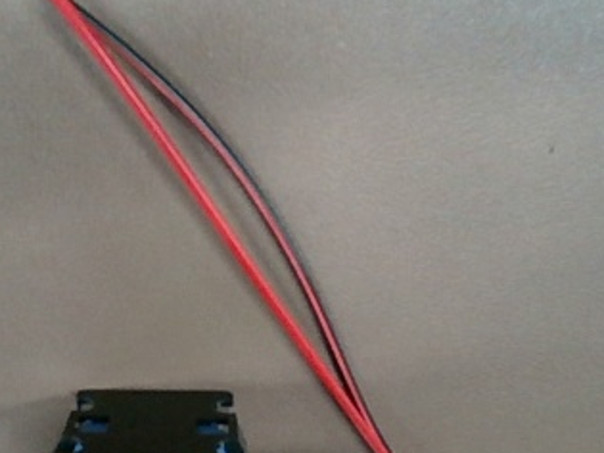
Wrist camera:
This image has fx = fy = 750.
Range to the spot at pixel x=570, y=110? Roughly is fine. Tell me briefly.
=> In camera coordinates, the spot at pixel x=570, y=110 has a depth of 148mm.
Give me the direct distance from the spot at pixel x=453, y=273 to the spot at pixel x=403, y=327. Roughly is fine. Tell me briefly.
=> The estimated distance from the spot at pixel x=403, y=327 to the spot at pixel x=453, y=273 is 15mm.
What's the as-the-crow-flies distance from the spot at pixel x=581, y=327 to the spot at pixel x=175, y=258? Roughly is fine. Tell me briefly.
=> As the crow flies, the spot at pixel x=581, y=327 to the spot at pixel x=175, y=258 is 86mm.
